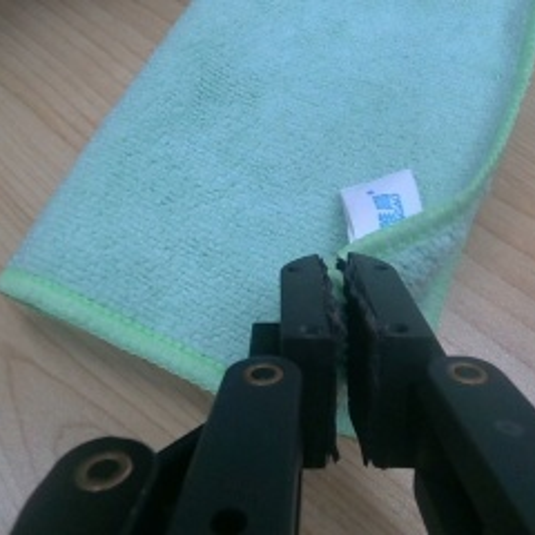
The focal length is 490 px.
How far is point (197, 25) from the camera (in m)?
0.18
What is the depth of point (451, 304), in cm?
12.9
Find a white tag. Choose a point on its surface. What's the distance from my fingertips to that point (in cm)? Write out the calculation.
Where the fingertips would meet: pixel (329, 295), depth ≈ 11.2 cm
White tag: pixel (382, 201), depth ≈ 13.2 cm
Ahead = object depth − fingertip depth = 13.2 − 11.2 = 2.0 cm
Right of the fingertips ≈ 1.6 cm
Down from the fingertips ≈ -2.4 cm
Total distance = √(ahead² + right² + down²) = √(2.0² + 1.6² + (-2.4)²) = 3.5 cm
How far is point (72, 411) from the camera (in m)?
0.13
